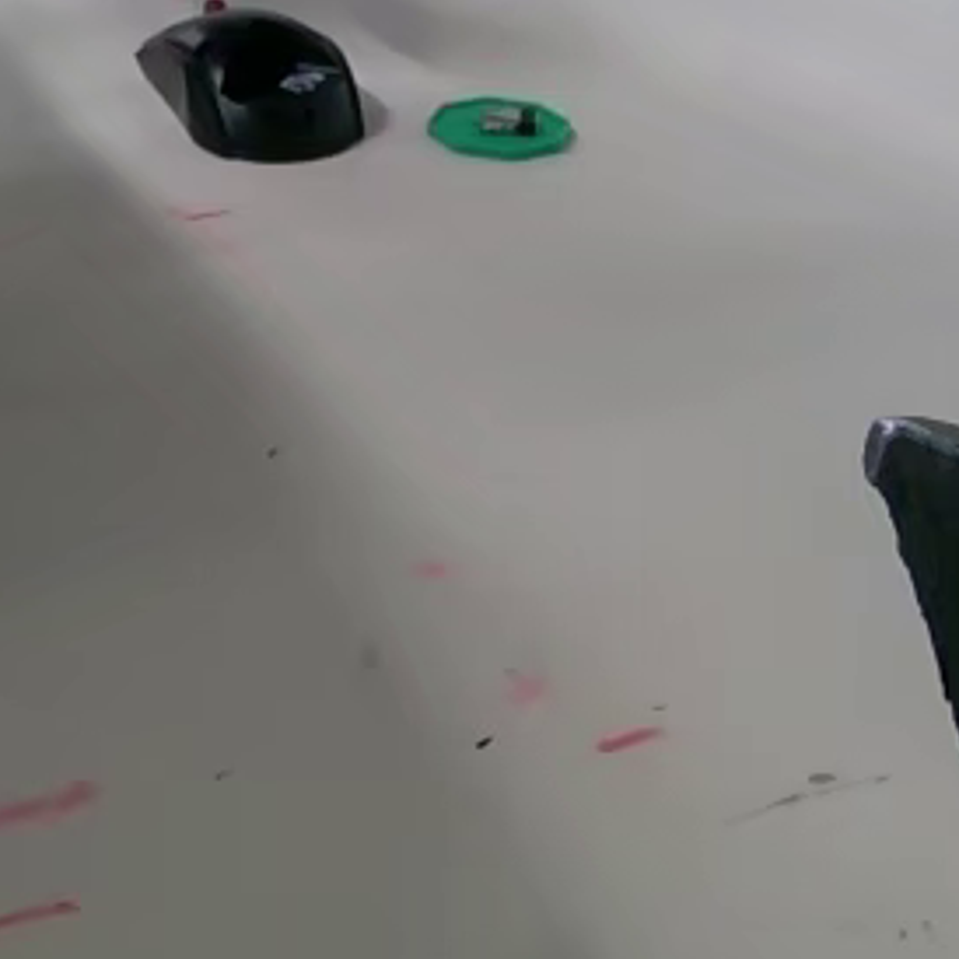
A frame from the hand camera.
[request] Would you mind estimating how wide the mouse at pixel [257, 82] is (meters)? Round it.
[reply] 0.06 m
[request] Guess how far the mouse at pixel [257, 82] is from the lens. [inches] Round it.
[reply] 18 in
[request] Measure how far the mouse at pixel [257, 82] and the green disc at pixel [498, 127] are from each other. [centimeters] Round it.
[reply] 8 cm
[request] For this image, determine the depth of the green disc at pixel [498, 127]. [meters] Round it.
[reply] 0.46 m
